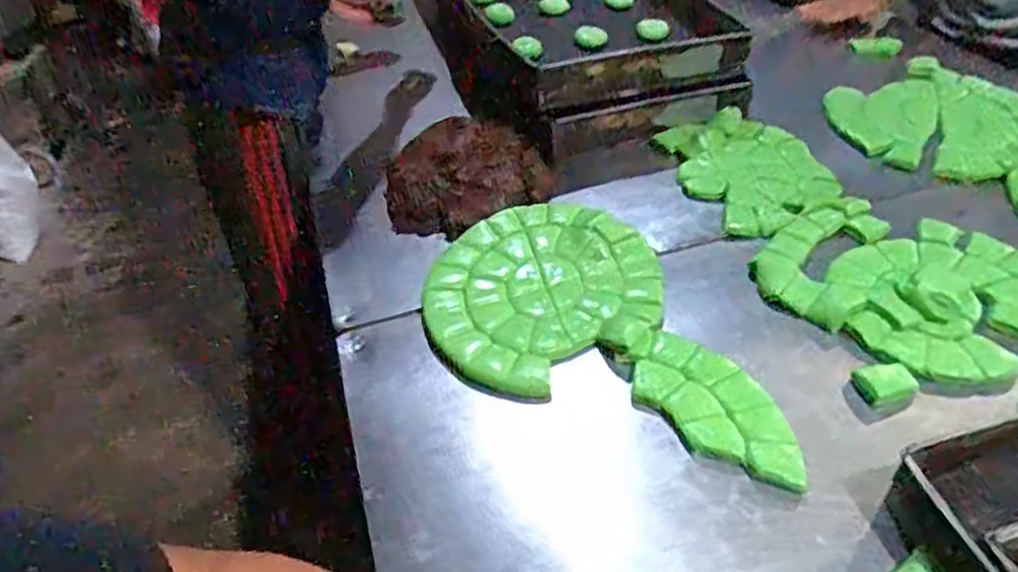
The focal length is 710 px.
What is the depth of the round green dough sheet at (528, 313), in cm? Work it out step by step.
Opposite edges: (422, 301), (663, 301)
Physical span ~ 28.9 cm
Span in pixels = 663 - 422 = 241 px
Distance = focal length * physical span / span in pixels = 710 * 28.9 / 241 = 85.1 cm
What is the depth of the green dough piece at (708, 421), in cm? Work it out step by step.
Opposite edges: (644, 346), (805, 490)
Physical span ~ 21.5 cm
Span in pixels = sqrt((805 - 644)**2 + (490 - 346)**2) = 216 px
Distance = focal length * physical span / span in pixels = 710 * 21.5 / 216 = 70.7 cm
